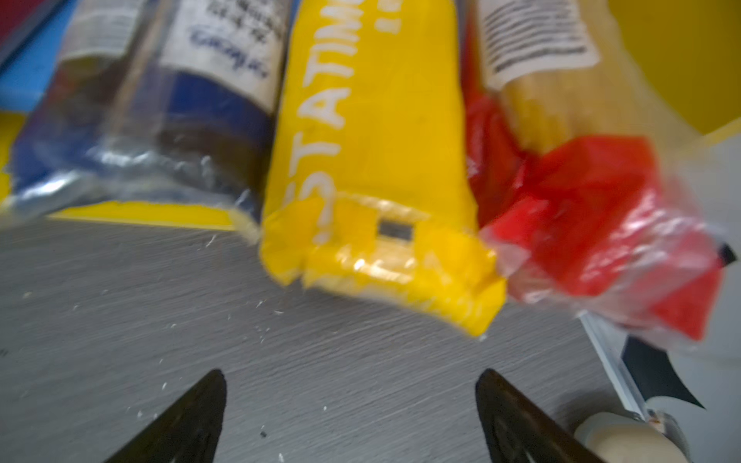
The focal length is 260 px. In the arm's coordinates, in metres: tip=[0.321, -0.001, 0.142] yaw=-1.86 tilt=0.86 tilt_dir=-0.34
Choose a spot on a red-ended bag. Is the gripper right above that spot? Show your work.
Red-ended bag: at (581, 200)
Spot straight below the gripper: (342, 362)
Offset right in the image ≈ 0.063 m
Offset up in the image ≈ 0.047 m
Image right, in the arm's axes = (cos(yaw), sin(yaw)) = (cos(-1.86), sin(-1.86)) = (-0.285, -0.958)
Image up, in the arm's axes = (-sin(yaw), cos(yaw)) = (0.958, -0.285)
Move = offset right × image right + offset up × image up = 0.063 × (-0.285, -0.958) + 0.047 × (0.958, -0.285) = (0.027, -0.074) m
New position = tip + move = (0.321, -0.001) + (0.027, -0.074) = (0.348, -0.075) m
Length of the move = √(0.027² + (-0.074)²) = 0.079 m
Lined up (within 0.02 m)? 0.079 ≥ 0.02, so no
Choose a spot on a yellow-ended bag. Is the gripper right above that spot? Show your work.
Yellow-ended bag: at (373, 160)
Spot straight below the gripper: (342, 362)
Offset right in the image ≈ 0.003 m
Offset up in the image ≈ 0.056 m
Image right, in the arm's axes = (cos(yaw), sin(yaw)) = (cos(-1.86), sin(-1.86)) = (-0.285, -0.958)
Image up, in the arm's axes = (-sin(yaw), cos(yaw)) = (0.958, -0.285)
Move = offset right × image right + offset up × image up = 0.003 × (-0.285, -0.958) + 0.056 × (0.958, -0.285) = (0.053, -0.019) m
New position = tip + move = (0.321, -0.001) + (0.053, -0.019) = (0.374, -0.020) m
Length of the move = √(0.053² + (-0.019)²) = 0.056 m
Lined up (within 0.02 m)? 0.056 ≥ 0.02, so no
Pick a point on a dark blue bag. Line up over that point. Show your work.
Dark blue bag: at (160, 132)
Spot straight below the gripper: (342, 362)
Offset right in the image ≈ -0.062 m
Offset up in the image ≈ 0.068 m
Image right, in the arm's axes = (cos(yaw), sin(yaw)) = (cos(-1.86), sin(-1.86)) = (-0.285, -0.958)
Image up, in the arm's axes = (-sin(yaw), cos(yaw)) = (0.958, -0.285)
Move = offset right × image right + offset up × image up = -0.062 × (-0.285, -0.958) + 0.068 × (0.958, -0.285) = (0.083, 0.040) m
New position = tip + move = (0.321, -0.001) + (0.083, 0.040) = (0.404, 0.039) m
Length of the move = √(0.083² + 0.040²) = 0.092 m
Lined up already (within 0.02 m)? 0.092 ≥ 0.02, so no
